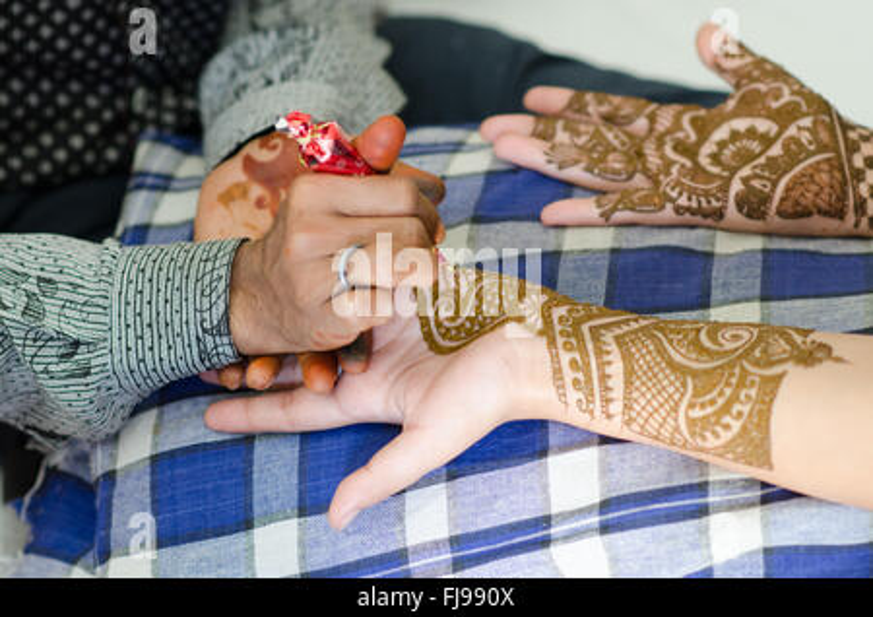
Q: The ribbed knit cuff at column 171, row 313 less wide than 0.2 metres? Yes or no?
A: Yes.
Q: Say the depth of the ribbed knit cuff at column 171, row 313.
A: 0.602 metres.
